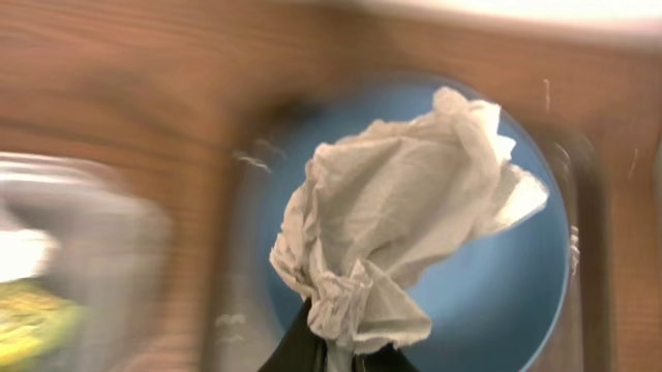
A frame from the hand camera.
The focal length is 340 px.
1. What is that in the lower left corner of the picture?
Something yellow-green, perhaps a wrapper
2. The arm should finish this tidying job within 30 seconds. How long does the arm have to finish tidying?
It has 30 seconds to finish.
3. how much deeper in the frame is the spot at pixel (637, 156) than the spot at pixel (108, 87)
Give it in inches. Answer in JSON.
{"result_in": 1.9}
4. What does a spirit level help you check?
Whether a surface is level or plumb
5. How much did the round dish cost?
I can't tell its price from the photo.
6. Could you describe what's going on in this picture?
A dark gripper at the bottom is holding a crumpled off-white cloth or tissue over a round blue dish on a tray. To the left is a blurry pale container with white and yellow-green items in it. Everything seems to be on a brown wooden surface.
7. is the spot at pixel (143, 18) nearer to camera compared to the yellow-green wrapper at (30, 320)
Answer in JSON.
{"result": false}
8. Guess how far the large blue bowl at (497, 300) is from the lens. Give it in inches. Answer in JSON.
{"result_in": 9.1}
